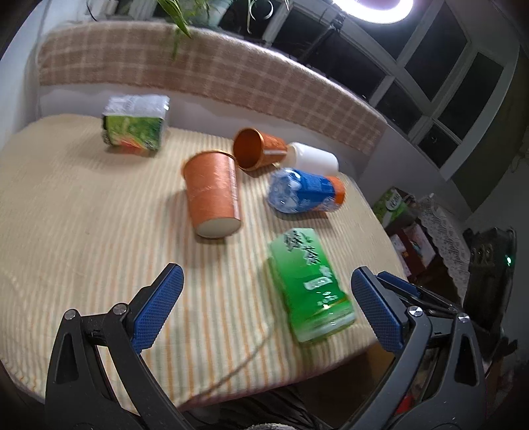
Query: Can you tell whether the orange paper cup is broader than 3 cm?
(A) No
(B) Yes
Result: B
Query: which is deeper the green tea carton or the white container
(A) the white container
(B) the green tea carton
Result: A
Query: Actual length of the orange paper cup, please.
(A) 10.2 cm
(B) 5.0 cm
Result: A
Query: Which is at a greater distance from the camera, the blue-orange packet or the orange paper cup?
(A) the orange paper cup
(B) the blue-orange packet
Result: B
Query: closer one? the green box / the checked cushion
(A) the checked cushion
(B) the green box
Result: B
